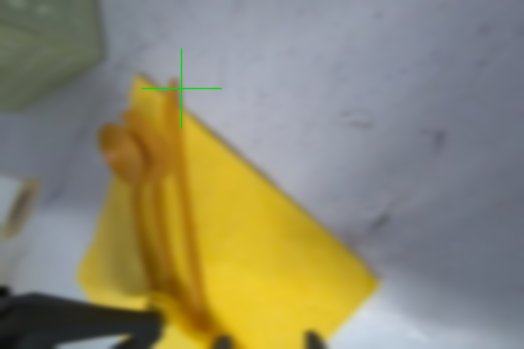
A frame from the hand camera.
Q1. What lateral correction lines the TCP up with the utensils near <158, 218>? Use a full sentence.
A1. To line the gripper up with the utensils near <158, 218>, it needs to move 7.4 centimetres left.

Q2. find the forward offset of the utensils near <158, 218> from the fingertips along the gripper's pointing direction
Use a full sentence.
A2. The approach-axis offset between the TCP and the utensils near <158, 218> is 9.8 centimetres.

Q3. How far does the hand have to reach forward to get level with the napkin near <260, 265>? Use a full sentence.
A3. Projected onto the approach axis, the distance from the fingertips to the napkin near <260, 265> comes to 5.7 centimetres.

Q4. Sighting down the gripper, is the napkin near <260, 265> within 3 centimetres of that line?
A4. yes

